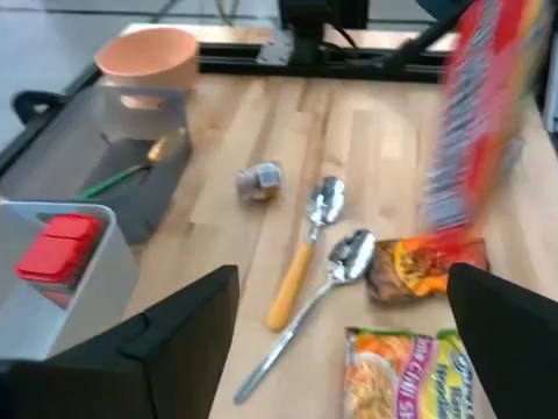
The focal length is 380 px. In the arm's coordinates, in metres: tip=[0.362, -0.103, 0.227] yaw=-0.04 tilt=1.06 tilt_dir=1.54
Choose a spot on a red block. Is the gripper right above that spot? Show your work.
Red block: at (57, 247)
Where the gripper would land: below the picture
Error right in the picture ≈ -0.228 m
Error up in the picture ≈ 0.127 m
Picture right, in the arm's axes = (cos(yaw), sin(yaw)) = (cos(-0.04), sin(-0.04)) = (0.999, -0.040)
Picture up, in the arm's axes = (-sin(yaw), cos(yaw)) = (0.040, 0.999)
Move = error right × picture right + error up × picture up = -0.228 × (0.999, -0.040) + 0.127 × (0.040, 0.999) = (-0.223, 0.136) m
Goal = tip + move = (0.362, -0.103) + (-0.223, 0.136) = (0.139, 0.033) m
Distance to move = √((-0.223)² + 0.136²) = 0.261 m
Lined up (within 0.02 m)? 0.261 ≥ 0.02, so no
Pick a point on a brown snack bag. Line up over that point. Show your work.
Brown snack bag: at (412, 267)
Where the gripper would land: below the picture
Error right in the picture ≈ 0.088 m
Error up in the picture ≈ 0.151 m
Picture right, in the arm's axes = (cos(yaw), sin(yaw)) = (cos(-0.04), sin(-0.04)) = (0.999, -0.040)
Picture up, in the arm's axes = (-sin(yaw), cos(yaw)) = (0.040, 0.999)
Move = error right × picture right + error up × picture up = 0.088 × (0.999, -0.040) + 0.151 × (0.040, 0.999) = (0.094, 0.147) m
Goal = tip + move = (0.362, -0.103) + (0.094, 0.147) = (0.456, 0.044) m
Distance to move = √(0.094² + 0.147²) = 0.174 m
Lined up before moving (within 0.02 m)? 0.174 ≥ 0.02, so no
